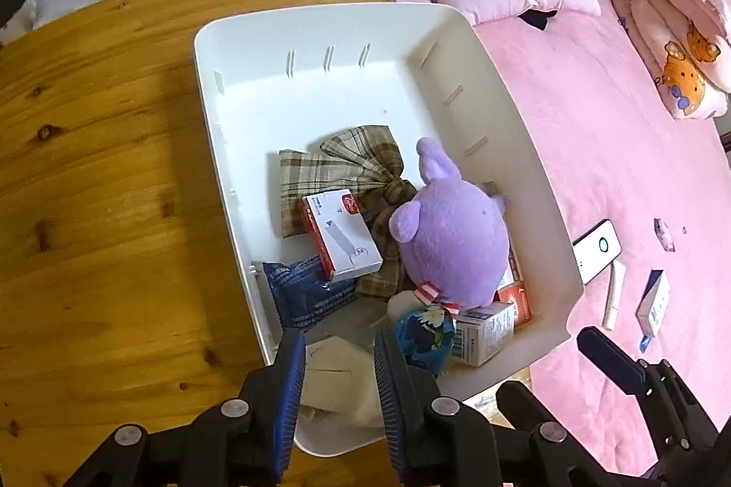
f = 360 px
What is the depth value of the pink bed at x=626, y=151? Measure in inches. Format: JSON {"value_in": 21.9}
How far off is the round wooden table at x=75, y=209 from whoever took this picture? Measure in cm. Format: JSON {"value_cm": 25.7}
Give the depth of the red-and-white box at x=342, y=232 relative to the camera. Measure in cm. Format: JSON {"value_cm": 24.6}
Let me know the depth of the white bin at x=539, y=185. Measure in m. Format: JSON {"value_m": 0.255}
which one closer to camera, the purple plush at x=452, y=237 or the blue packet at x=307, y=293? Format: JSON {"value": "purple plush"}
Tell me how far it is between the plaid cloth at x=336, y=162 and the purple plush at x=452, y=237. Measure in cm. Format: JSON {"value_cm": 11.1}
